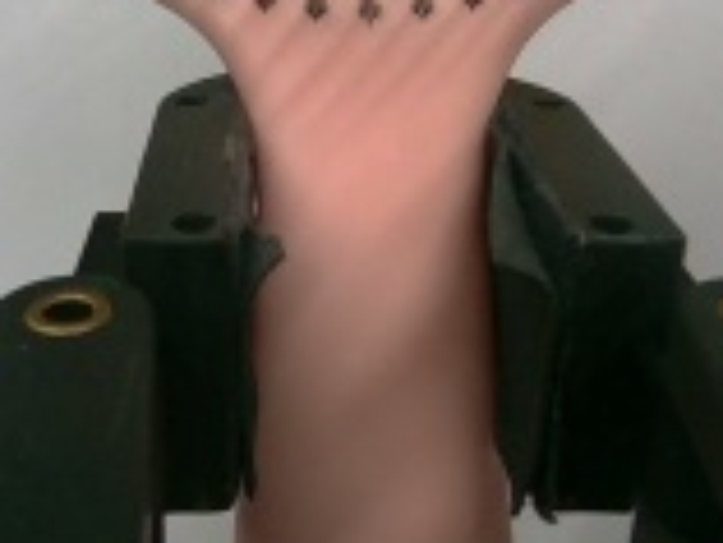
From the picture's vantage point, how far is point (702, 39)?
20.2 cm

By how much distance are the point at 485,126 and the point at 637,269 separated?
2.6 cm

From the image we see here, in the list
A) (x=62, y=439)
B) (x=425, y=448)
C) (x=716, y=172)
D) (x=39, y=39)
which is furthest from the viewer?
(x=39, y=39)

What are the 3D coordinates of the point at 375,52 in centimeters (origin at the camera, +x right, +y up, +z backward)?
(0.1, 2.1, -9.5)

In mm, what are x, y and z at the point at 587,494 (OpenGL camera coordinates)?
(18, -18, -82)

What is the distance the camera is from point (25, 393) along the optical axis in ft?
0.214

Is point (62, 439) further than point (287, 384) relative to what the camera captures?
No

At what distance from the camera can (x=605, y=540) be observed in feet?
0.497

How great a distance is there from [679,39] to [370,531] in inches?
5.81

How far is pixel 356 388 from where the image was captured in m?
0.092

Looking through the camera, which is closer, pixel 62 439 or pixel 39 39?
pixel 62 439

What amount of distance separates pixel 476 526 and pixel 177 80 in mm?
153

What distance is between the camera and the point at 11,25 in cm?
23.9

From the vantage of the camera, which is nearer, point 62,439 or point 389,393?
point 62,439

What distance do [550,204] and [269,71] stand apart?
30 millimetres

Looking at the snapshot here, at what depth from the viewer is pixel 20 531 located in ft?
0.180

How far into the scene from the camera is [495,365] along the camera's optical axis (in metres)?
0.094

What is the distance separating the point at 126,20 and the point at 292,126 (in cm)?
15.4

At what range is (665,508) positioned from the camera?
0.079 metres

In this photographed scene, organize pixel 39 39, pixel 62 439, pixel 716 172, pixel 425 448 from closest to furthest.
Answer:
pixel 62 439 < pixel 425 448 < pixel 716 172 < pixel 39 39

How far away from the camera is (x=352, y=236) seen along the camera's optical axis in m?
0.094

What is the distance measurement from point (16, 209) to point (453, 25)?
0.449ft

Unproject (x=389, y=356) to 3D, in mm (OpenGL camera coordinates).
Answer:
(2, -8, -92)
